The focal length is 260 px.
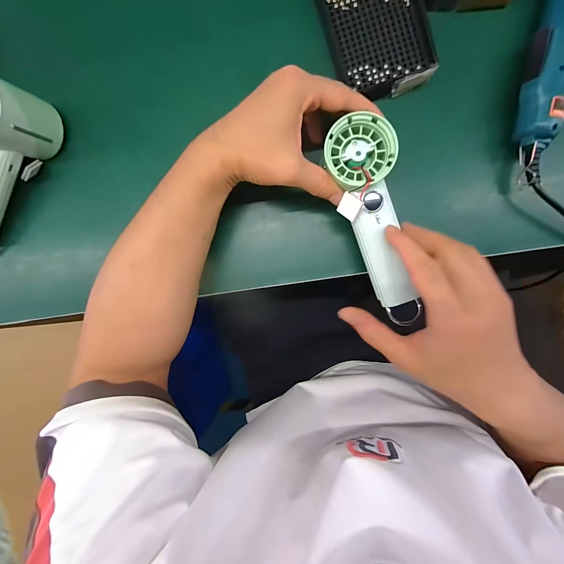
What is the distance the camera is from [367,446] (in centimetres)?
24.3

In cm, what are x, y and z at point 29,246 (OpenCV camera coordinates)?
(-29.9, -4.2, 31.1)

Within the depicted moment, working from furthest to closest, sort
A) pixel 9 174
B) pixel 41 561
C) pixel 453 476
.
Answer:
pixel 9 174 → pixel 453 476 → pixel 41 561

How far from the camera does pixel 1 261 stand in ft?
1.044

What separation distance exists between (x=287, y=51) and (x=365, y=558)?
48.1 centimetres

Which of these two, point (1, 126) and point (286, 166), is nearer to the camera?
point (286, 166)

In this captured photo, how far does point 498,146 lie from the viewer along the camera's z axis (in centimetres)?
27.3

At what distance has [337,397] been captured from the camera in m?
0.348

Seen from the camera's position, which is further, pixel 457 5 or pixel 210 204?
pixel 457 5

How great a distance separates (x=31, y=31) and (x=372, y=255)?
1.378ft

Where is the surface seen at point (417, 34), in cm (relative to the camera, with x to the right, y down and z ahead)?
(13.4, -24.5, 26.0)

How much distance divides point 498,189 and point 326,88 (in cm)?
22.0

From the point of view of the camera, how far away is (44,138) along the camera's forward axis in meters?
0.275

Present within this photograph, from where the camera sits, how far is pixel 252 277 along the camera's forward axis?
297 mm

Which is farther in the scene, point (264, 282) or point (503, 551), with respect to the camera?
point (264, 282)

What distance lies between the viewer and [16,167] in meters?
0.280

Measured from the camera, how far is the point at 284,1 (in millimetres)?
286

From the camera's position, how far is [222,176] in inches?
8.72

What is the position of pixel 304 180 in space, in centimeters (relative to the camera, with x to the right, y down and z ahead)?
(1.9, -8.5, 22.1)

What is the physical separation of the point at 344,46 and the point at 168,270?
0.283 m

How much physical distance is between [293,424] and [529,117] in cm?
39.5

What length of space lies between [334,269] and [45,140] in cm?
33.6

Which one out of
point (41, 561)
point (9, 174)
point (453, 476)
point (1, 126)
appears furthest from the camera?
point (9, 174)
